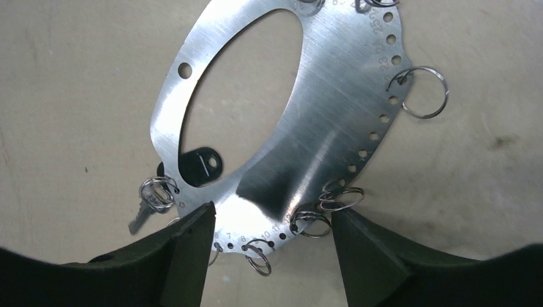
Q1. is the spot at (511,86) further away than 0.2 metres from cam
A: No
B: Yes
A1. A

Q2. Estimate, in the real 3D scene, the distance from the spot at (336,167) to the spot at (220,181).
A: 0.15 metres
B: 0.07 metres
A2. B

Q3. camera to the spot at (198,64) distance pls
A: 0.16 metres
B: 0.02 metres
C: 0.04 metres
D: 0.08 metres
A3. A

